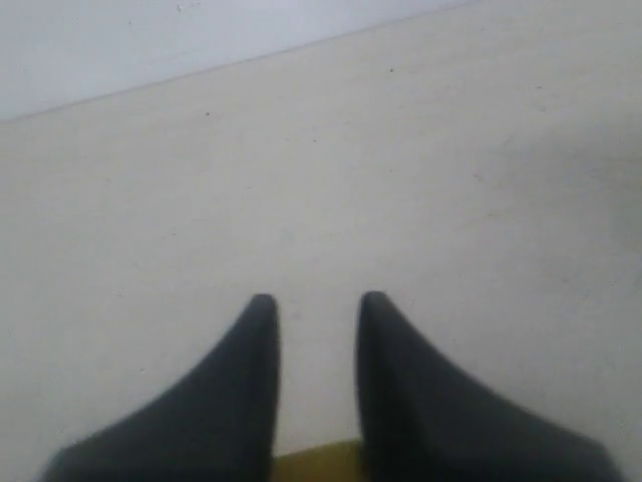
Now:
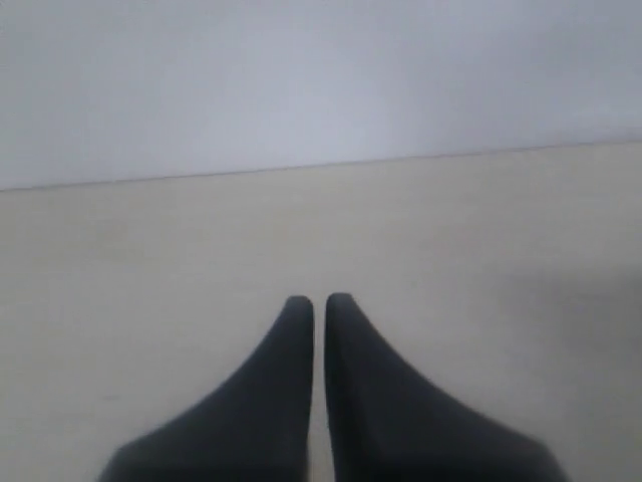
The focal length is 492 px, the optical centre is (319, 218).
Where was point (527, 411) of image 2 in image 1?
[521, 312]
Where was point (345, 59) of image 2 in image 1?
out of view
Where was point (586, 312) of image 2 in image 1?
[620, 152]
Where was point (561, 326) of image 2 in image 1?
[578, 178]
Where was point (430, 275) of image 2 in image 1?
[374, 139]
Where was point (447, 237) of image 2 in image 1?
[401, 87]
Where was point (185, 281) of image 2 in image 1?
[42, 196]
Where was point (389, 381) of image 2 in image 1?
on the gripper
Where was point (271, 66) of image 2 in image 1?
out of view
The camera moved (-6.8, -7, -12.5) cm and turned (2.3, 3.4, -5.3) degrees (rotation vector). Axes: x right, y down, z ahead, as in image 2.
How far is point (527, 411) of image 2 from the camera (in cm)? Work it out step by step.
Match in image 1: (521, 312)
Lens distortion: small
Without the rotation = (521, 312) rotated by (-2.3, -3.4, 5.3) degrees = (479, 347)
Parallax in y = 347 - 411 = -64 px
Pixels from centre = 347 - 218 = 129 px
Depth = (focal length × move down - pixels from centre × move ahead) / parallax = (492 × (-7) - 129 × (-12.5)) / (-64) = (-3444 - (-1612.5)) / (-64) = -1831.5 / (-64) = 28.6 cm
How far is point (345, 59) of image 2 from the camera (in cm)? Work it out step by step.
Match in image 1: out of view, so can't triangulate
Depth ≈ 37.6 cm
